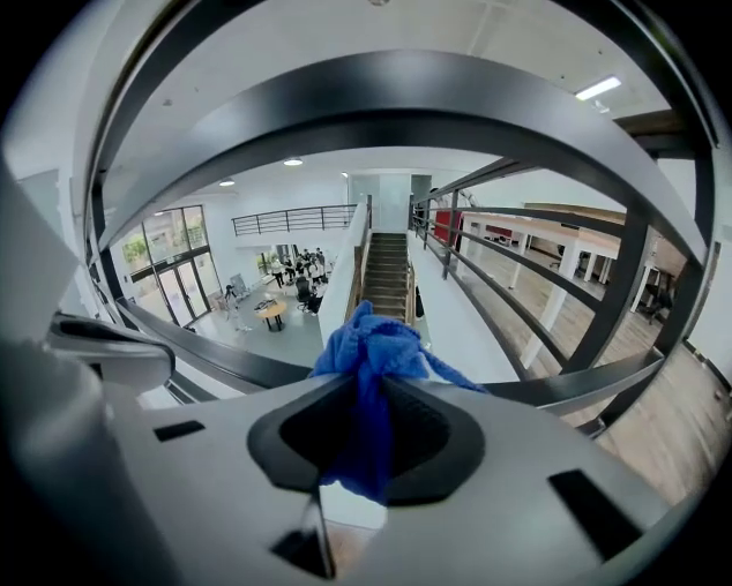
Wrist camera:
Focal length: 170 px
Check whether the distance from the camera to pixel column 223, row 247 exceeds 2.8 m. Yes
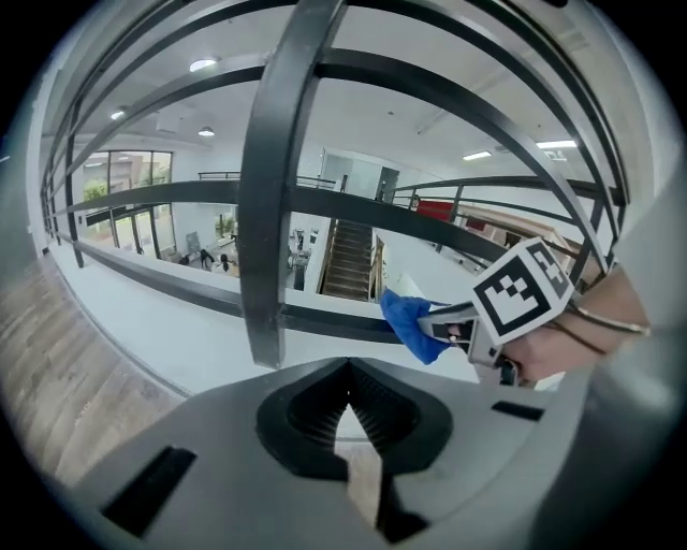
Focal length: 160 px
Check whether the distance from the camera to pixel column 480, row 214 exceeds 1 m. Yes
